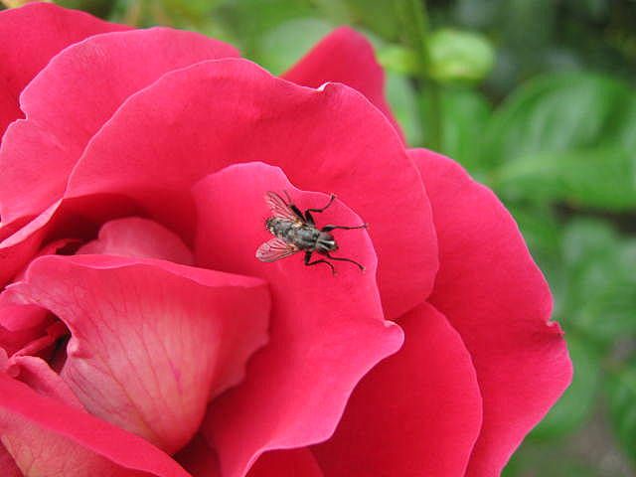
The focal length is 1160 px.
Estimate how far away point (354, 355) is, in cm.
11.6
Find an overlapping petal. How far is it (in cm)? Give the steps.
Location: (273, 137)
Edges: (115, 113), (428, 206)
Apparent size = √((428 - 115)² + (206 - 113)²) = 327 px
Physical size ≈ 3.5 cm
Distance from the camera = focal length × physical size / apparent size = 1160 × 3.5 / 327 = 12.4 cm
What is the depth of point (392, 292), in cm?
12.7
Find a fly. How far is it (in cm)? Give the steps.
Location: (299, 234)
Edges: (266, 220), (364, 267)
Apparent size = √((364 - 266)² + (267 - 220)²) = 109 px
Physical size ≈ 1.2 cm
Distance from the camera = focal length × physical size / apparent size = 1160 × 1.2 / 109 = 12.8 cm
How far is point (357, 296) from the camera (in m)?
0.12
